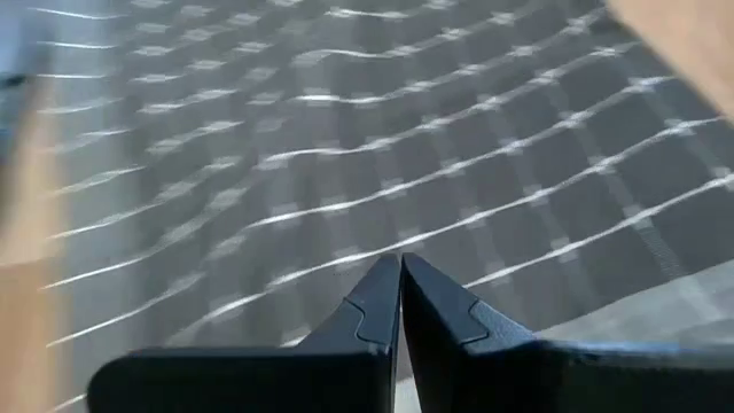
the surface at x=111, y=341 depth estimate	0.194 m
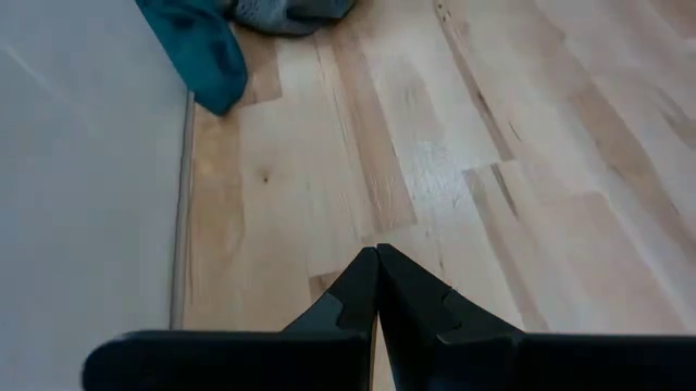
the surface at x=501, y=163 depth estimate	0.272 m
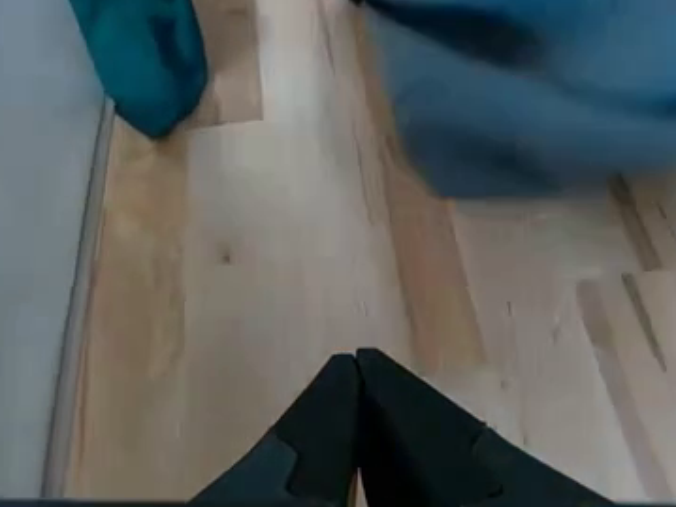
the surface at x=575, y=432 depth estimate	0.242 m
